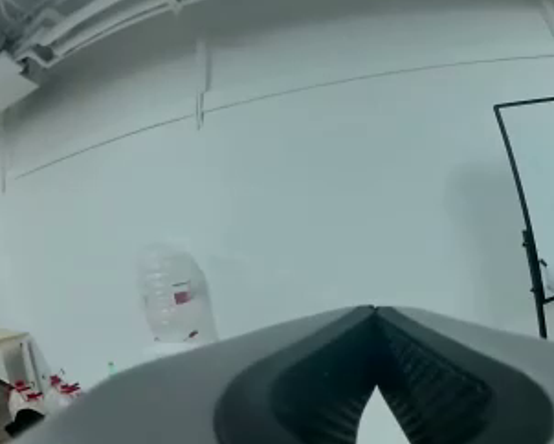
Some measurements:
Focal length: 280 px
Is the surface at (261, 111) nearer to the camera than the surface at (437, 266), or the other way round?
=> The nearer one is the surface at (437, 266).
Which has the lower depth value, the surface at (173, 156) or the surface at (283, 259)?
=> The surface at (283, 259) sits closer.
I'm checking: the surface at (153, 281) further than 2 m from the camera? (Y/N)
=> N
How far does the surface at (153, 281) sit from the surface at (455, 4), in m?
=> Around 2.40 m.
